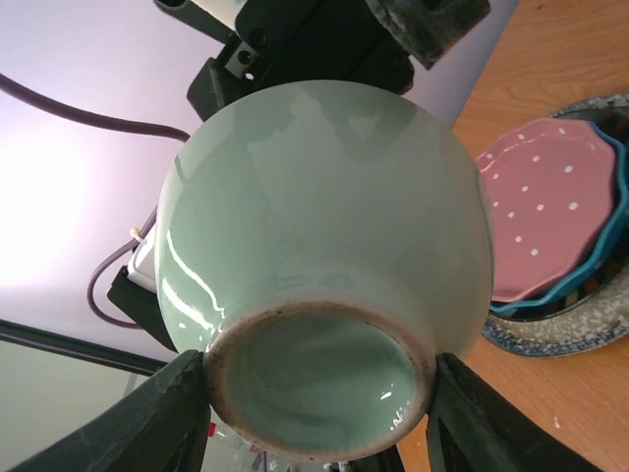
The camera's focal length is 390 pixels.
- Tell me if the teal plate at pixel (590, 285) is nearer to the camera than 0.62 metres.
= Yes.
- Can you tell me which is farther away, the spot at (582, 152) or the spot at (323, 220)?
= spot at (582, 152)
- Tell me how far into the scene the spot at (208, 71) sits, measured from the camera. I need it in meters. Number only.
= 0.150
- Estimate the camera's range to the spot at (414, 336). I need it in meters. Number only.
= 0.076
- Is the spot at (226, 315) more distant from the camera than 0.2 metres?
= No.
